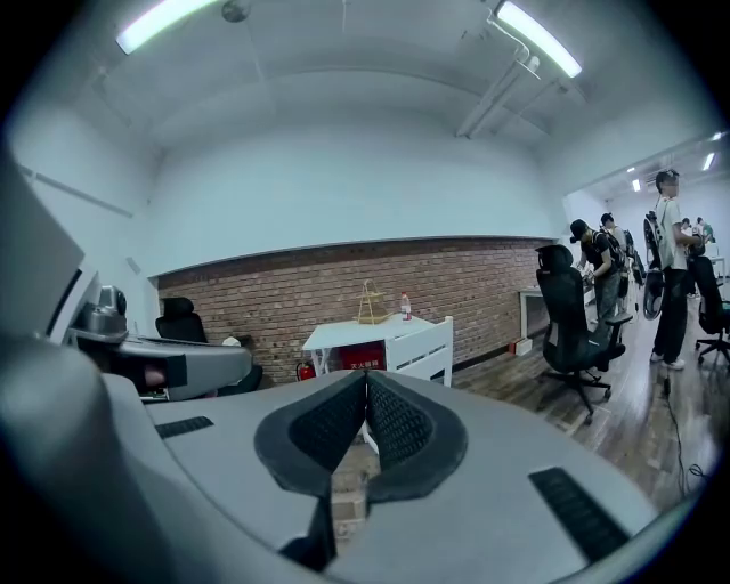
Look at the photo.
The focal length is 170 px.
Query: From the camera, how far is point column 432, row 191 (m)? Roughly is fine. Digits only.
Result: 1.5
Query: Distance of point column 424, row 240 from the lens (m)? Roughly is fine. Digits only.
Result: 1.6
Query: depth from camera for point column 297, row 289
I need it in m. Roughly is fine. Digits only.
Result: 1.5
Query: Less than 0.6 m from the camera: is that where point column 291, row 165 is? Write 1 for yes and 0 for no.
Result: 0
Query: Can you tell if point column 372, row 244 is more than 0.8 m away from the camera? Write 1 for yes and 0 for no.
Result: 1
